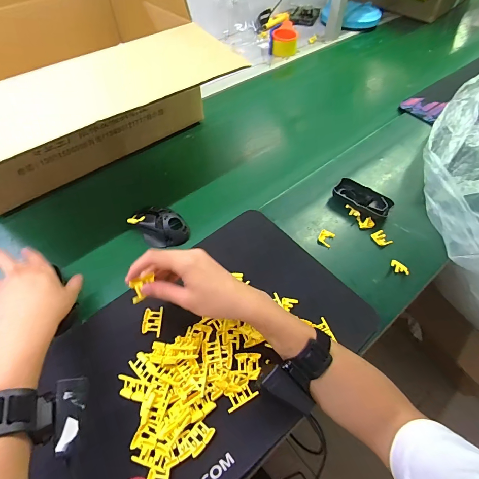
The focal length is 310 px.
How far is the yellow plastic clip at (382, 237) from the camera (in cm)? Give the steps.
Edges: (370, 234), (393, 242)
Real span: about 4.4 cm
Span in the image = sqrt((393 - 370)^2 + (242 - 234)^2) = 24 px
Depth = focal length * real span / span in the image = 310 * 4.4 / 24 = 56.8 cm
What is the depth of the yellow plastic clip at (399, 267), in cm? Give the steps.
Edges: (390, 262), (409, 274)
Real span: about 3.9 cm
Span in the image = sqrt((409 - 390)^2 + (274 - 262)^2) = 22 px
Depth = focal length * real span / span in the image = 310 * 3.9 / 22 = 55.0 cm
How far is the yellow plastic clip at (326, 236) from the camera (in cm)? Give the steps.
Edges: (329, 231), (322, 245)
Real span: about 2.9 cm
Span in the image = sqrt((329 - 322)^2 + (245 - 231)^2) = 16 px
Depth = focal length * real span / span in the image = 310 * 2.9 / 16 = 56.2 cm
